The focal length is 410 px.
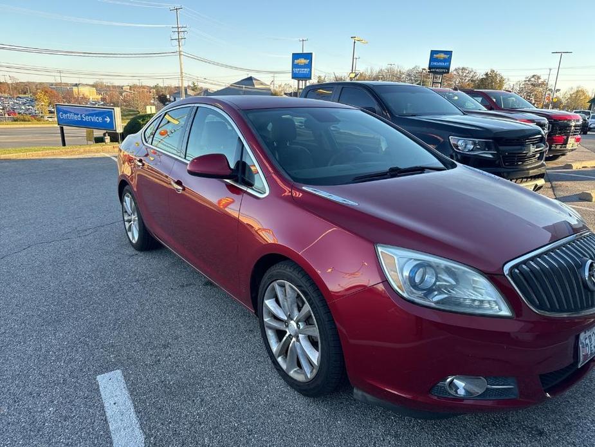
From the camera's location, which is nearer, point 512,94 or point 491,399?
point 491,399

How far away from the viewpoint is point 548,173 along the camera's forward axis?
9523 mm

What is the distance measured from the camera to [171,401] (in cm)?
235

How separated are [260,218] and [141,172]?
7.07 ft

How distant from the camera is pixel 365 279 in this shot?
1913 millimetres

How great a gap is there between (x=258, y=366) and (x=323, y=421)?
24.9 inches

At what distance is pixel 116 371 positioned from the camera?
8.52 feet

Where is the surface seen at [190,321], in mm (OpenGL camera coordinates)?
(-832, -764, -3221)

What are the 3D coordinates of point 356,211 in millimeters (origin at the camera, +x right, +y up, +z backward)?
(308, 62, -2152)

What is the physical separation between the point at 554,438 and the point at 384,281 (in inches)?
49.4

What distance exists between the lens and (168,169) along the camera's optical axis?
3574 millimetres

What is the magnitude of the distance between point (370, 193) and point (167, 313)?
1954 millimetres

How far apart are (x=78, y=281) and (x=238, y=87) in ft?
237

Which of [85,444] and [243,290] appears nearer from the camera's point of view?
[85,444]

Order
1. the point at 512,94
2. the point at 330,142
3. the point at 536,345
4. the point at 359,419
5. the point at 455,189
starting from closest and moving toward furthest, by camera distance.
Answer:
the point at 536,345, the point at 359,419, the point at 455,189, the point at 330,142, the point at 512,94

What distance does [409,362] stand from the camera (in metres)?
1.83

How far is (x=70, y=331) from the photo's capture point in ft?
10.0

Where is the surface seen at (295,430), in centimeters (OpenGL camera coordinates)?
(-1, -107, -215)

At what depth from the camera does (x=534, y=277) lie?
1866 mm

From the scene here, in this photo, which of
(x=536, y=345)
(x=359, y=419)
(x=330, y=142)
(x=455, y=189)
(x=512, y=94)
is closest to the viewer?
(x=536, y=345)

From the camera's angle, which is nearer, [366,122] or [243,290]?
[243,290]

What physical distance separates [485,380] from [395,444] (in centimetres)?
58

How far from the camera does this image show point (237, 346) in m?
2.90
